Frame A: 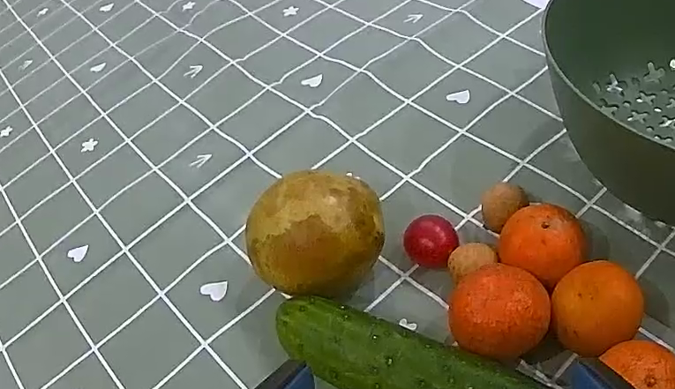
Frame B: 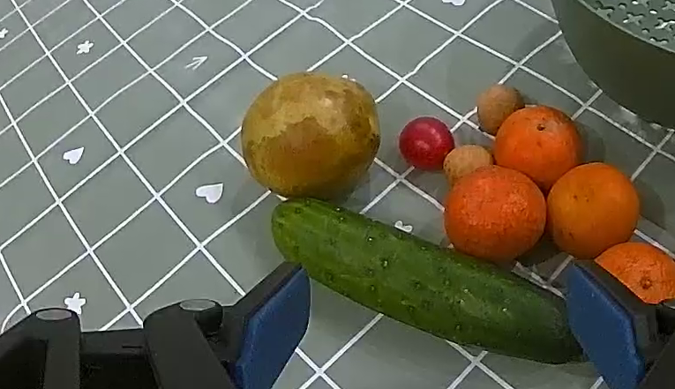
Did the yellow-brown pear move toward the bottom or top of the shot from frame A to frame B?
top
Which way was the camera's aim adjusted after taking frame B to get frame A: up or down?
up
